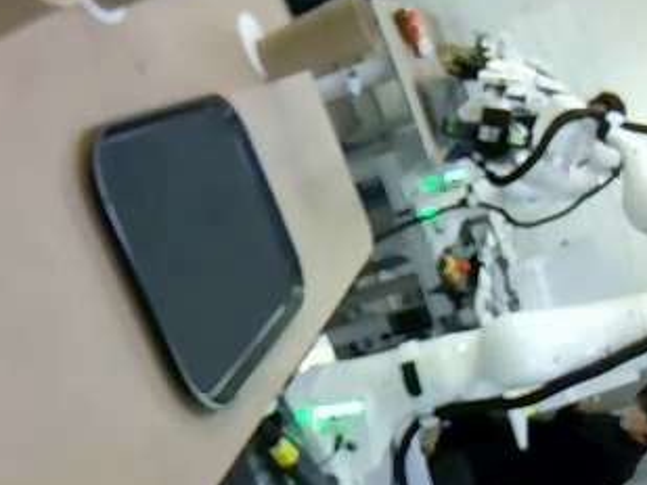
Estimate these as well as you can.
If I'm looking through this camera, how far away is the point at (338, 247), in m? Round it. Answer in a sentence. The estimated depth of the point at (338, 247) from the camera is 1.11 meters.
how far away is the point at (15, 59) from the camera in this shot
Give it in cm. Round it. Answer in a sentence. The point at (15, 59) lies at roughly 53 centimeters from the camera.
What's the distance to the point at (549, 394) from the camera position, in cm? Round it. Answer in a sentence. The distance between the lens and the point at (549, 394) is 103 centimeters.
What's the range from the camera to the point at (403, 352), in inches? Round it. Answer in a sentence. Along the camera's viewing axis, the point at (403, 352) is 46 inches out.
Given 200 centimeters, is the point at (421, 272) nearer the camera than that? no
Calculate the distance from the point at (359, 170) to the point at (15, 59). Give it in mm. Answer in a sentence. The actual distance between the point at (359, 170) and the point at (15, 59) is close to 2108 millimeters.
